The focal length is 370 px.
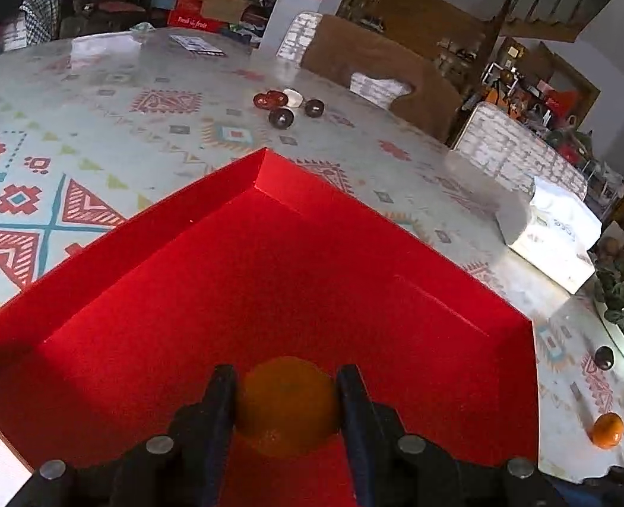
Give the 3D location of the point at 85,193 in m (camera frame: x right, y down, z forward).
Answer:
(-0.140, -0.040, 0.195)

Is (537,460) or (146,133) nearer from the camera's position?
(537,460)

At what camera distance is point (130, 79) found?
34.7cm

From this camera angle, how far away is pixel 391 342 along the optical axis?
20.1cm

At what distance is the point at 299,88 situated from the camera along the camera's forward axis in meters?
0.530

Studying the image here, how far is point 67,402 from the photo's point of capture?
0.107 meters

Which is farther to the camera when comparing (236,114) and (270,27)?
(270,27)

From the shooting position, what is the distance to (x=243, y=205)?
239mm

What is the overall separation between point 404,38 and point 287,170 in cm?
371.1

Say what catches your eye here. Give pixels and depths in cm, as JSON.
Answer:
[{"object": "orange", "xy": [286, 405], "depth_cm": 9.8}, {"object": "red tray", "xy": [146, 248], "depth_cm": 17.1}]

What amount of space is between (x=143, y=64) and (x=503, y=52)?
2.834 metres

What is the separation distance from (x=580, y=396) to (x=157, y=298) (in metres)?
0.351

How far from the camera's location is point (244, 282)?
0.190 meters

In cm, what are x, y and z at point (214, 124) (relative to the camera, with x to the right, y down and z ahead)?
(-9.0, -12.3, 32.4)

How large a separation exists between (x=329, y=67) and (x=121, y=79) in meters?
0.588

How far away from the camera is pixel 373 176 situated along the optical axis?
37.3 cm

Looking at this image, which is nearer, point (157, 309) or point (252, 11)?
point (157, 309)

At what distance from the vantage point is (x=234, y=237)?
21.3 cm
